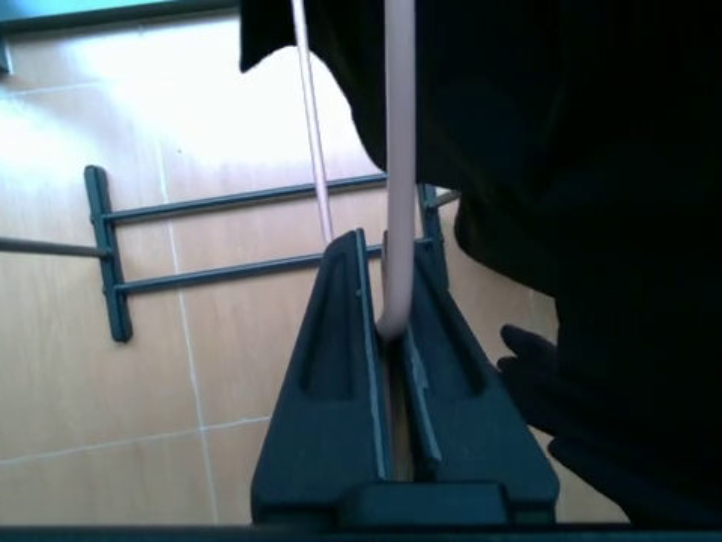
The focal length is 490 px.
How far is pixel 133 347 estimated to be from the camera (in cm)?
110.4

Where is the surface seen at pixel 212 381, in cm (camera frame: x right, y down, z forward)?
(-35.0, 25.9, 112.5)

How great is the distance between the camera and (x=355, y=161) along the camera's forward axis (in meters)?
1.175

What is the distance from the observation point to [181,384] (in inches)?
43.90

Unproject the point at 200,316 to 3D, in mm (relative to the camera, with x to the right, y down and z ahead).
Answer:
(-378, 107, 1124)

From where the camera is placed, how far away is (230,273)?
1.129 metres

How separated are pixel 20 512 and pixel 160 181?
2.715 feet

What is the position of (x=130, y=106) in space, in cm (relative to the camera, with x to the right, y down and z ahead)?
(-54.5, -38.9, 111.2)

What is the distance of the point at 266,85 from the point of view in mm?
1152

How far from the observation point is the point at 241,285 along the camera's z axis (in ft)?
3.732

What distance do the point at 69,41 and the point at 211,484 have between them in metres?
1.091

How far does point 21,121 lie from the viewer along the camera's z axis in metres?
1.080

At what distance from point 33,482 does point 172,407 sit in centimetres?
35.6

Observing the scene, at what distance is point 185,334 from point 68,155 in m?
0.499

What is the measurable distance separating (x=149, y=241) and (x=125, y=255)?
6.4 cm

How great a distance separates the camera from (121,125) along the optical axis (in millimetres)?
1109

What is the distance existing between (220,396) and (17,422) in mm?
466

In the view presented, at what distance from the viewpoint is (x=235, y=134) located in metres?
1.142
